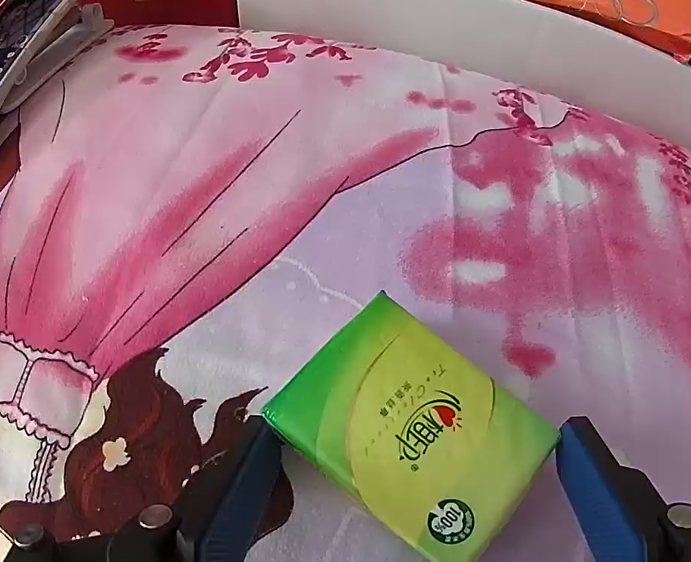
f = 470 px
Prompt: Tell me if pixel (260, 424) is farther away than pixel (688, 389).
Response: nope

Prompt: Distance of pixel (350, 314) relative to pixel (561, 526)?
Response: 9 centimetres

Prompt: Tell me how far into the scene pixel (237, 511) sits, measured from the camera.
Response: 8 centimetres

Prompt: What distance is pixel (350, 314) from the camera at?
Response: 15 centimetres

